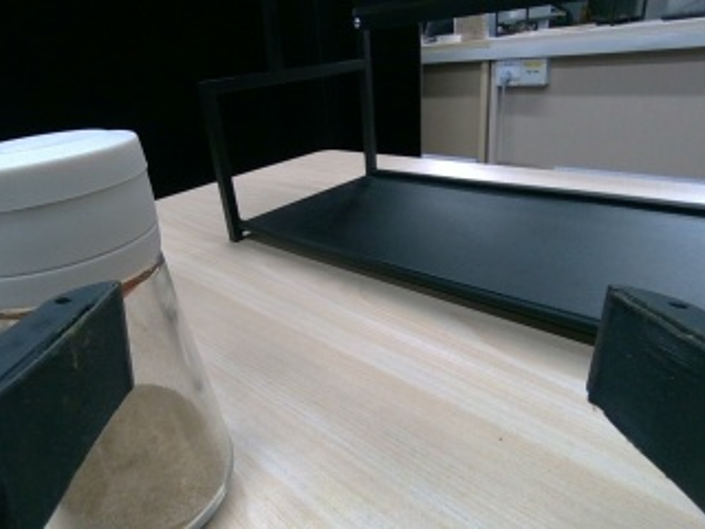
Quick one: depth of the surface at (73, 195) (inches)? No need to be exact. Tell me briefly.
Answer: It's 4 inches away.
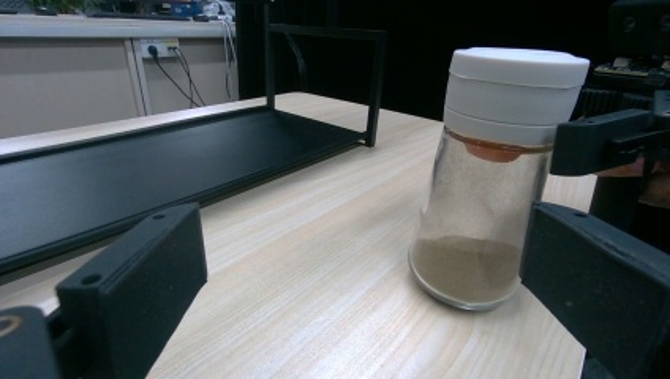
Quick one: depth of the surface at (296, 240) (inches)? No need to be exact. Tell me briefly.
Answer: It's 10 inches away.
